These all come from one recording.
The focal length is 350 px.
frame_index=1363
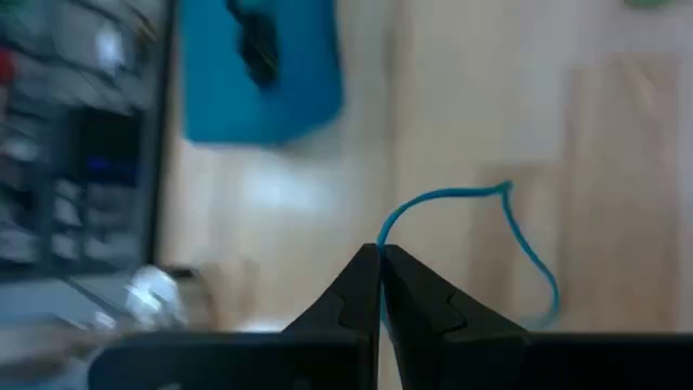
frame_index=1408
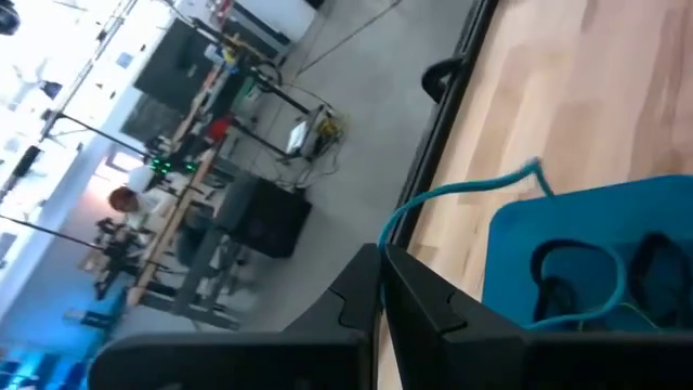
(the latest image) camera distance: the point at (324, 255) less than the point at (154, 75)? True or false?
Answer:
True.
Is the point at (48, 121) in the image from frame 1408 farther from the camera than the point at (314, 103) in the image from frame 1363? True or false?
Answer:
True.
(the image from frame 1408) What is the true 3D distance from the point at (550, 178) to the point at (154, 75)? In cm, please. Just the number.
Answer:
342.5
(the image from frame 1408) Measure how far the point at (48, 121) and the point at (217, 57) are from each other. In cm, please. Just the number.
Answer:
183.6
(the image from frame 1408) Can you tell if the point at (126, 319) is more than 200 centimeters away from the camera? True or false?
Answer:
True.
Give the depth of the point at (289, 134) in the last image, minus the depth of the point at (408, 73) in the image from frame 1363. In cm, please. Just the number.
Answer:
355.4
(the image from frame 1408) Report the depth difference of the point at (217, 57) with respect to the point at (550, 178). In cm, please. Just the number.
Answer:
270.4
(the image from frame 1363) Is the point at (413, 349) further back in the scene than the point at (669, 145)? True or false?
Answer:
False.
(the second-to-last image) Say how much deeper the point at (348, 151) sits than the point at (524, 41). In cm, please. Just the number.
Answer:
7.4
